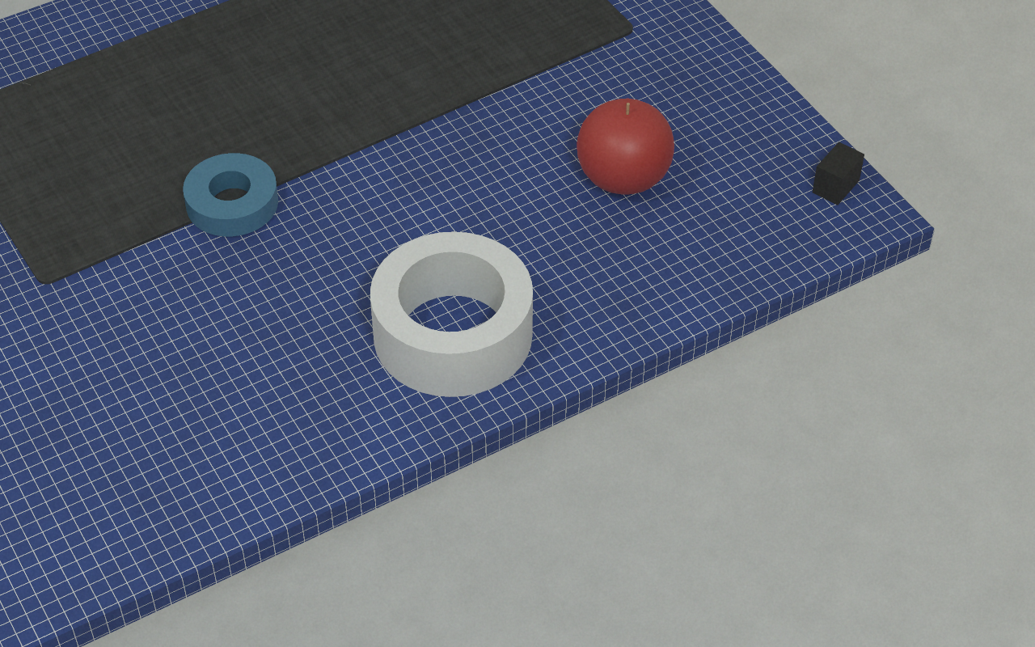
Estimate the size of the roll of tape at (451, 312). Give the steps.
Actual size ≈ 12.5 cm
Edge pixels: (451, 232), (451, 396)
Size in pixels = 396 - 232 = 164 px
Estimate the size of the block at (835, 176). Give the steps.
Actual size ≈ 4.4 cm
Edge pixels: (825, 198), (851, 147)
Size in pixels = sqrt((851 - 825)^2 + (198 - 147)^2) = 57 px
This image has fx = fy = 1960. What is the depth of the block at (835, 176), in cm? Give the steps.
Distance = focal length * actual size / size in pixels = 1960 * 4.4 / 57 = 151.3 cm
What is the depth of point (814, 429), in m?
2.32
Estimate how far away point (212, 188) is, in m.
1.51
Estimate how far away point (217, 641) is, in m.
2.13
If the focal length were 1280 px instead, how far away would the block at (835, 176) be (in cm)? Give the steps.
Distance = focal length * actual size / size in pixels = 1280 * 4.4 / 57 = 98.8 cm
